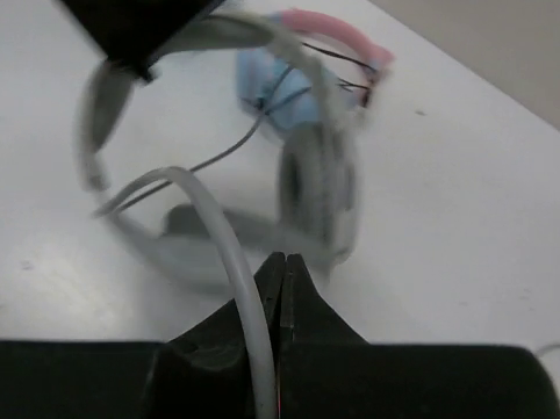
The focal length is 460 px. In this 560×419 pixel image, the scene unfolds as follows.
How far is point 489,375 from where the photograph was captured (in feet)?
0.10

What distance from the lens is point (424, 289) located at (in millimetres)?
488

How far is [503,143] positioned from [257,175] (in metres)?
0.36

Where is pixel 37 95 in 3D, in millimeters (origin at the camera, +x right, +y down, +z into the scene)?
(-270, -127, 518)

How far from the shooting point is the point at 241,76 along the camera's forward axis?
53.6 cm

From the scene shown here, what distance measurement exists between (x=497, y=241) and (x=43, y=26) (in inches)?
24.20

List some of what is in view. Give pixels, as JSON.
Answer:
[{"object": "cable", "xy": [225, 237]}, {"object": "ear cup", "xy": [316, 187]}]

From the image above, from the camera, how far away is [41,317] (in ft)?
1.34

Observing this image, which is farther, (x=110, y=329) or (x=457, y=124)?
(x=457, y=124)

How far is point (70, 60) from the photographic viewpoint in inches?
21.65

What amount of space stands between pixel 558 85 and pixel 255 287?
67.1 cm

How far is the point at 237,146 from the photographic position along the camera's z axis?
53.3 cm

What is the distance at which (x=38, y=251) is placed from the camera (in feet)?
1.43

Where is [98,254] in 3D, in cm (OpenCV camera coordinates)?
(-17.3, 4.3, 44.3)

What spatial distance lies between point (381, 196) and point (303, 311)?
46.0 centimetres

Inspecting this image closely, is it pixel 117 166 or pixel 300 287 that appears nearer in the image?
pixel 300 287

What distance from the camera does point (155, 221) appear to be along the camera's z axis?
0.47 metres

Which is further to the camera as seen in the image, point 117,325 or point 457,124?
point 457,124
